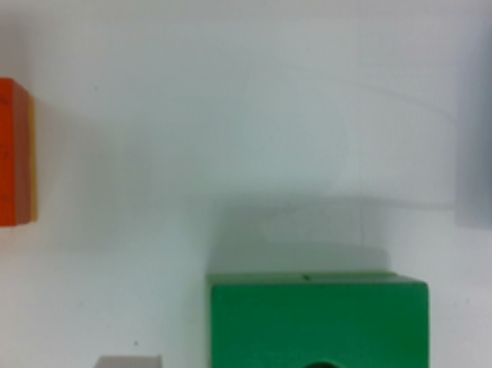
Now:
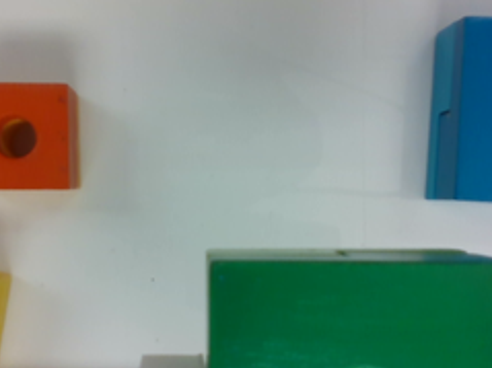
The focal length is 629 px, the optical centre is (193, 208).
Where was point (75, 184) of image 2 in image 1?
[27, 215]
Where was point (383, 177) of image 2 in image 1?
[440, 204]
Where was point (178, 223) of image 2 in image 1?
[168, 266]
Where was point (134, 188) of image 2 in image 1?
[110, 220]
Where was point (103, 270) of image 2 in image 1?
[68, 332]
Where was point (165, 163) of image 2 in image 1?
[151, 187]
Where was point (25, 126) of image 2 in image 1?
out of view
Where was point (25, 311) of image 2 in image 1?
out of view
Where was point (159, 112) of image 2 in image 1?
[142, 119]
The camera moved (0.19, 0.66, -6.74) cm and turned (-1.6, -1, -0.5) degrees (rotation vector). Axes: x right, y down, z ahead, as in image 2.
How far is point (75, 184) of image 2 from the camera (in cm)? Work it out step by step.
Same point in image 1: (27, 215)
Lens distortion: small
With the camera's turn undone = (27, 215) rotated by (1.6, 1, 0.5) degrees = (39, 196)
Parallax in x = 39 - 75 = -36 px
Pixels from centre = 39 - 193 = -154 px
Depth = (focal length * move right - pixels from centre * move ahead) / parallax = (629 * 0.19 - (-154) * (-6.74)) / (-36) = (119.51 - 1037.96) / (-36) = -918.45 / (-36) = 25.5 cm
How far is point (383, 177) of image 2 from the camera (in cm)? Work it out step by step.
Same point in image 1: (440, 204)
Lens distortion: small
With the camera's turn undone = (440, 204) rotated by (1.6, 1, 0.5) degrees = (453, 189)
Parallax in x = 453 - 383 = 70 px
Pixels from centre = 453 - 193 = 260 px
Depth = (focal length * move right - pixels from centre * move ahead) / parallax = (629 * 0.19 - 260 * (-6.74)) / 70 = (119.51 - (-1752.4)) / 70 = 1871.91 / 70 = 26.7 cm
